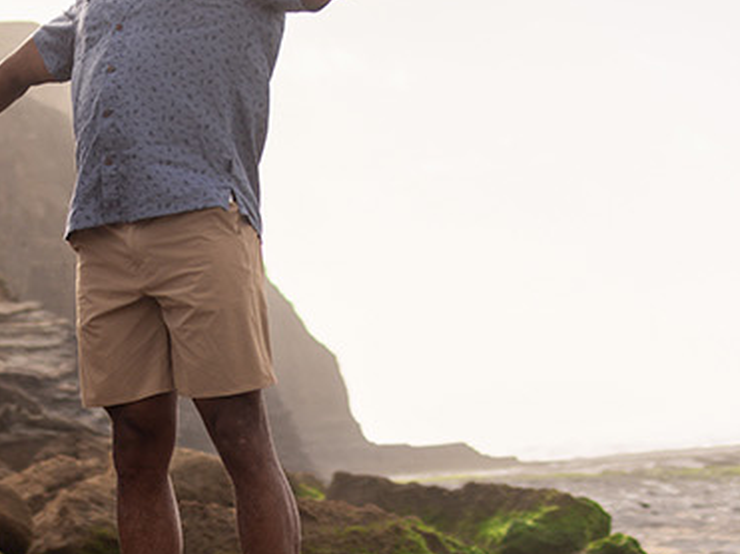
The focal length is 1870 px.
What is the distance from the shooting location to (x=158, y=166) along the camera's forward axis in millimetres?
3193

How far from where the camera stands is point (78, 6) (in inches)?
141

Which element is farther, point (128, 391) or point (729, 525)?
point (729, 525)

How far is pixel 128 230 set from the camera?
3226 mm

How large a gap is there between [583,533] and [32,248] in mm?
37820

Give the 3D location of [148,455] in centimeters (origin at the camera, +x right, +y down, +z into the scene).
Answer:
(-41, 32, 334)

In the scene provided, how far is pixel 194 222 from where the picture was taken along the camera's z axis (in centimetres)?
318

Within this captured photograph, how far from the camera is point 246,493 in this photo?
3254 mm

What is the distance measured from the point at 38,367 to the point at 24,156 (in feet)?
87.9

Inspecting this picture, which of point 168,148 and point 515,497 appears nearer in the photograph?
point 168,148

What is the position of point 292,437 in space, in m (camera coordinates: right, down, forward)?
(-2.10, 4.04, 47.34)

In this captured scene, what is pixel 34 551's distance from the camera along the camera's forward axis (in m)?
7.74

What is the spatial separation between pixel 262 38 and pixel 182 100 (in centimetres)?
20

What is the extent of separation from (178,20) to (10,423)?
15.8m

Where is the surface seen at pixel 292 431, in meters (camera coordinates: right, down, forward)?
(-2.13, 3.93, 47.93)

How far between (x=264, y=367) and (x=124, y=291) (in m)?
0.28

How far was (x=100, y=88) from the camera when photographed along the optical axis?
3.31 meters

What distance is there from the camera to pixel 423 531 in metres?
9.07

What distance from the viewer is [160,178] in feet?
10.4

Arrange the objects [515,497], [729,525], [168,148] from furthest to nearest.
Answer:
[729,525] > [515,497] > [168,148]

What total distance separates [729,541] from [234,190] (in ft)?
52.6

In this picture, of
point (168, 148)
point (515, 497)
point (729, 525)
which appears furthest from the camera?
point (729, 525)
